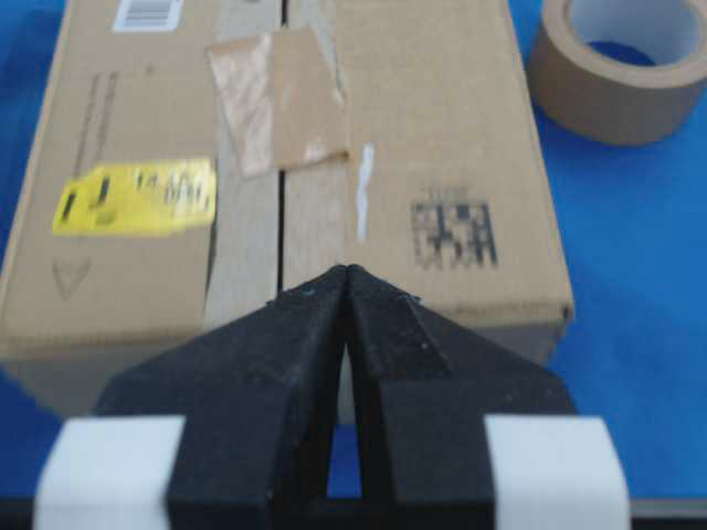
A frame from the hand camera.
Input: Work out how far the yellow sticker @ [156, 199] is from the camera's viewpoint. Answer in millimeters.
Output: 256 millimeters
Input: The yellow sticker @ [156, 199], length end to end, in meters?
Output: 0.057 meters
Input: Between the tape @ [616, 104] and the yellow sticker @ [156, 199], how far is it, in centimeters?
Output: 24.6 centimeters
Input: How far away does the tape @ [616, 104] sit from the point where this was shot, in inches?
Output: 14.4 inches
